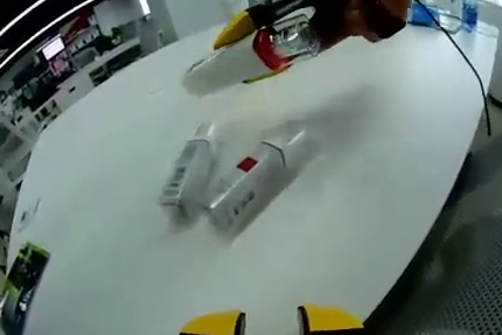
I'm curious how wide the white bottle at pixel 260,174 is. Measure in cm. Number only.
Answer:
4.2
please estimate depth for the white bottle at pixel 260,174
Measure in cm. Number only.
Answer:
20.5
